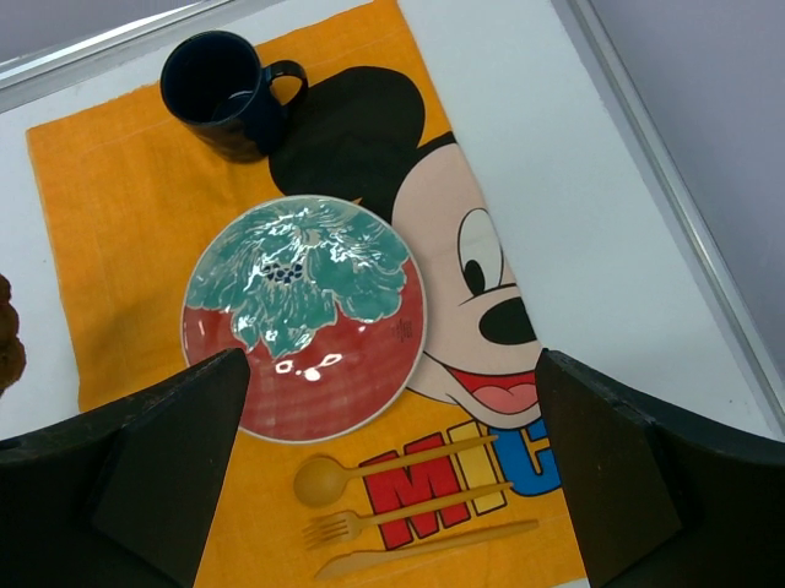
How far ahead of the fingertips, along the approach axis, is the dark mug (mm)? 380 mm
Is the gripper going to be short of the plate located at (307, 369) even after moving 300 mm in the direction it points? no
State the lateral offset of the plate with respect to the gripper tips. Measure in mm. left by 72 mm
